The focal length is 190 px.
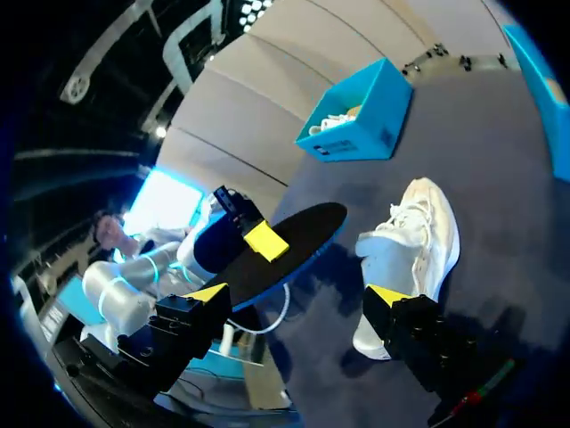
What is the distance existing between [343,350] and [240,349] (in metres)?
2.60

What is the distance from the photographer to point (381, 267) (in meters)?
0.23

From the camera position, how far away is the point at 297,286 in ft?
1.71

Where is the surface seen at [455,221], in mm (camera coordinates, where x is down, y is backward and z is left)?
(4, -223, -254)

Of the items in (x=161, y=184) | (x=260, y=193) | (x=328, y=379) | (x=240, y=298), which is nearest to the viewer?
(x=240, y=298)

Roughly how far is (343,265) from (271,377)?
6.018ft

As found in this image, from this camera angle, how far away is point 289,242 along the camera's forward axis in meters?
0.17

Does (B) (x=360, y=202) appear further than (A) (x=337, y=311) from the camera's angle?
Yes

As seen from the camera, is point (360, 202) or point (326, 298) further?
point (360, 202)

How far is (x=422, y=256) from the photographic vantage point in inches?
6.83

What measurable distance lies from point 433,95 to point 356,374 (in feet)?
2.25

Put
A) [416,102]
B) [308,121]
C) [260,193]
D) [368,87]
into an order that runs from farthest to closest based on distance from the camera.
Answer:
[260,193] → [308,121] → [368,87] → [416,102]

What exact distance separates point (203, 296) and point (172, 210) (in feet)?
6.21

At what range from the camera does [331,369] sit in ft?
0.94

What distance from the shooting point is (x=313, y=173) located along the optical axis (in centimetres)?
76.6

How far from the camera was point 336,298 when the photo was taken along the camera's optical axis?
1.258 ft

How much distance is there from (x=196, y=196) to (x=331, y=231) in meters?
1.89

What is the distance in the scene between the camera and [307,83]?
5.536 feet

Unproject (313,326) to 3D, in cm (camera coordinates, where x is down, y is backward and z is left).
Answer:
(25.4, -39.2, -3.9)

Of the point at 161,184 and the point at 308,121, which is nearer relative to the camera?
the point at 308,121

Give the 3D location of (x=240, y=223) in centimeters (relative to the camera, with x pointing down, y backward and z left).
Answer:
(0.5, -21.7, 6.8)

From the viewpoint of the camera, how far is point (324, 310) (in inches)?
15.43

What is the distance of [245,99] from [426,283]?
1919 millimetres
